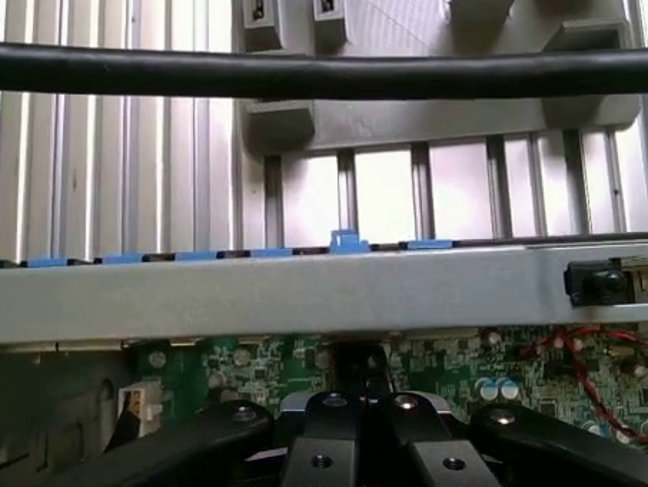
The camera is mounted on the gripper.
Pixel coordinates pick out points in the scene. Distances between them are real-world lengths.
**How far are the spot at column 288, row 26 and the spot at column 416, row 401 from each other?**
23.6 cm

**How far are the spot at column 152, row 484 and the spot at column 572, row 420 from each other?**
22.3 cm

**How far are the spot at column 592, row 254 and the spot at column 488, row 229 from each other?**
17.3 cm

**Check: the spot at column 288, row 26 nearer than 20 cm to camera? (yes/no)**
No

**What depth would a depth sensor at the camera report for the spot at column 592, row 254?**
12.1 cm

